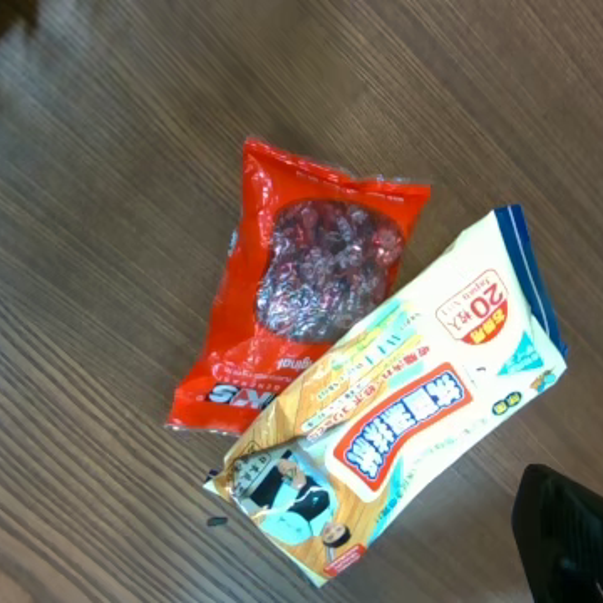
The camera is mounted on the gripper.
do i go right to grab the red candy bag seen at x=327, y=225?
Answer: yep
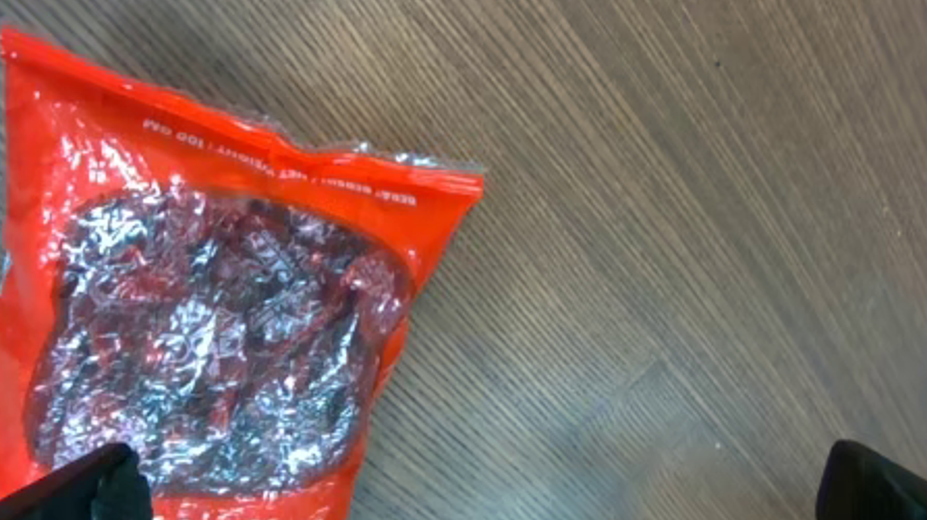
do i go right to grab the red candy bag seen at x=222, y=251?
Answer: nope
